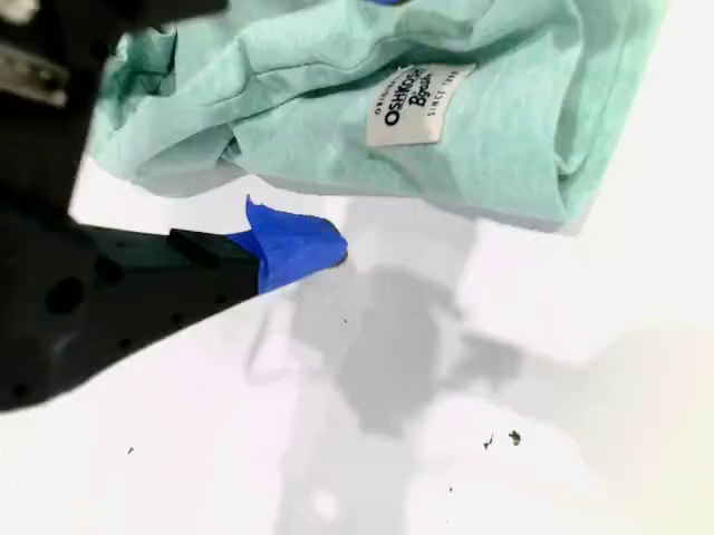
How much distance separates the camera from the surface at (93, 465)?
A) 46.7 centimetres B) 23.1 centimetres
B
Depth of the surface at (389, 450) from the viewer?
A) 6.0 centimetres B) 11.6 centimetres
B
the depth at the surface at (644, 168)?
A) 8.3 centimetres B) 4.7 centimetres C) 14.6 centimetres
A
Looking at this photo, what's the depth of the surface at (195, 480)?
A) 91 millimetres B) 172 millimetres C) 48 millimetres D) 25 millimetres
B
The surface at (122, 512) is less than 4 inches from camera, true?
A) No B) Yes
A
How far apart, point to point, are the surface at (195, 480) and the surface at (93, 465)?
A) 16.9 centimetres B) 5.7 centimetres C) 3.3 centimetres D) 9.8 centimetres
D
